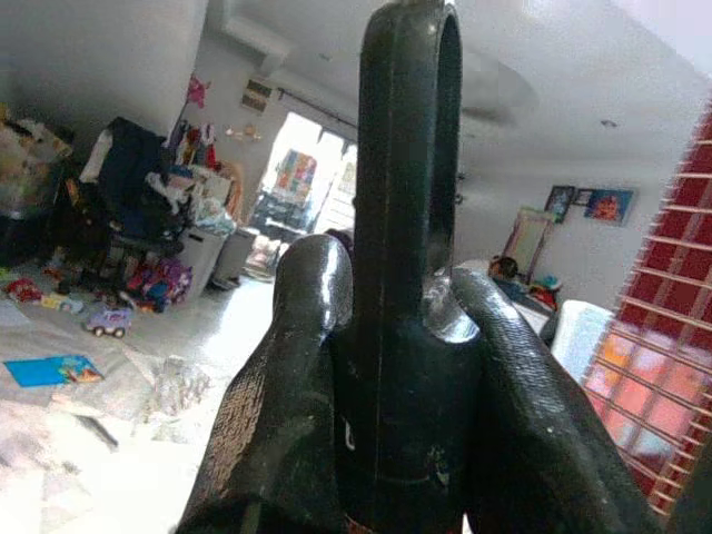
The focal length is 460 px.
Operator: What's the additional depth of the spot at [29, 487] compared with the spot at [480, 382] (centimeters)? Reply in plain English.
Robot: Looks like 115.6 cm.
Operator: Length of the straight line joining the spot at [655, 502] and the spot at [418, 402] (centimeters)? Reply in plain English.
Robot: About 66.7 cm, straight-line.
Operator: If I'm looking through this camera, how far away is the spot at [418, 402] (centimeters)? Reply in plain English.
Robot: I'd say 6.2 cm.
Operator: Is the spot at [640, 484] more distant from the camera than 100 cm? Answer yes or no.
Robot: no
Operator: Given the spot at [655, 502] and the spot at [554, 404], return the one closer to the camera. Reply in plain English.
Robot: The spot at [554, 404] is nearer.
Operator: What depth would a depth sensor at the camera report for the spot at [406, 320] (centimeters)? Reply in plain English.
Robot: That's 6.1 cm.
